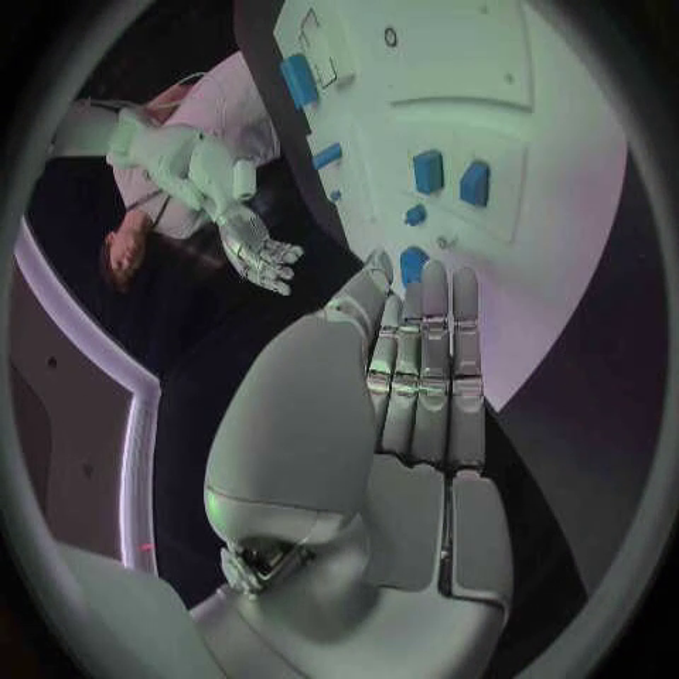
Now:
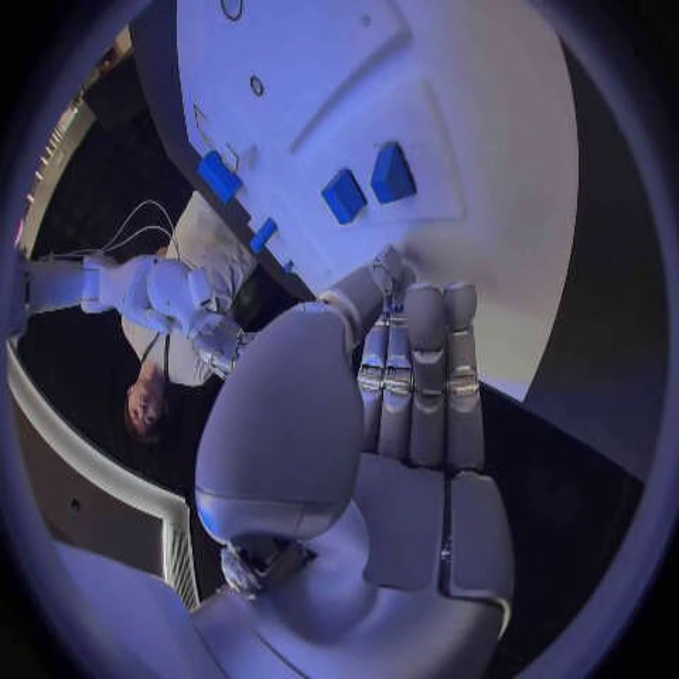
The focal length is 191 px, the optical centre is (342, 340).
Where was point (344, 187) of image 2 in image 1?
[435, 166]
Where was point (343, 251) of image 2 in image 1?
[399, 209]
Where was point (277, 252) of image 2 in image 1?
[331, 178]
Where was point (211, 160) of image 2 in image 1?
[298, 63]
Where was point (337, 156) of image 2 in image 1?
[435, 138]
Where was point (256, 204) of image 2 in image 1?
[327, 124]
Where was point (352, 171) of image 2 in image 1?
[443, 158]
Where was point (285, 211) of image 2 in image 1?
[356, 146]
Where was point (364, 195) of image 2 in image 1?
[444, 181]
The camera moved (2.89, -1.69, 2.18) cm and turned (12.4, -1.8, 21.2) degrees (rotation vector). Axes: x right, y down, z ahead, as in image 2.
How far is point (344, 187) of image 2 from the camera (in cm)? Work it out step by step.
Match in image 1: (435, 166)
Lens distortion: too large to triangulate
Depth by eye ≈ 9.4 cm
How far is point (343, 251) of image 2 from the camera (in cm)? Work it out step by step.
Match in image 1: (399, 209)
Lens distortion: too large to triangulate
Depth by eye ≈ 18.1 cm
